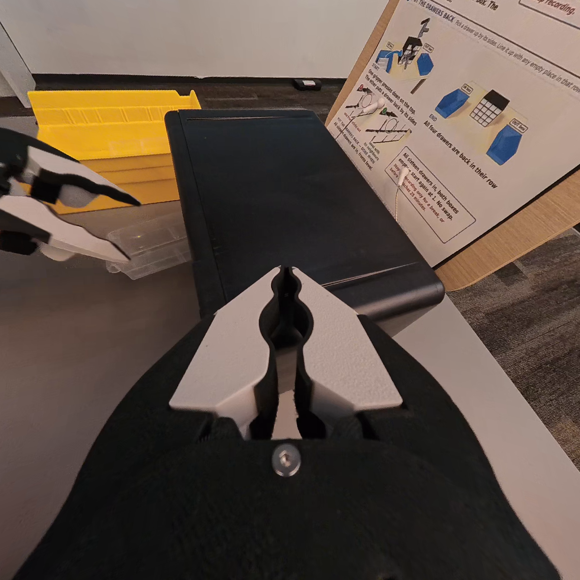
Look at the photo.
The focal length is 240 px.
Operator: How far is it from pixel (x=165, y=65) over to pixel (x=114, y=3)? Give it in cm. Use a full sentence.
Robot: As the crow flies, pixel (x=165, y=65) to pixel (x=114, y=3) is 42.8cm.
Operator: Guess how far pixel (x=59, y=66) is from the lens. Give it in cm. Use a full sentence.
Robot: From the lens, pixel (x=59, y=66) is about 195.1cm away.
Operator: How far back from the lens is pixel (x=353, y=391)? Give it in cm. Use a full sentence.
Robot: From the lens, pixel (x=353, y=391) is about 6.8cm away.
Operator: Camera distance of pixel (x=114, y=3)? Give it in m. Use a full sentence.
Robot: The z-distance from the camera to pixel (x=114, y=3) is 1.801m.
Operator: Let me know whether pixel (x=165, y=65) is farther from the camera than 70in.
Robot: Yep
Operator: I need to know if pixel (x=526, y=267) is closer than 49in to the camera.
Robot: Nope
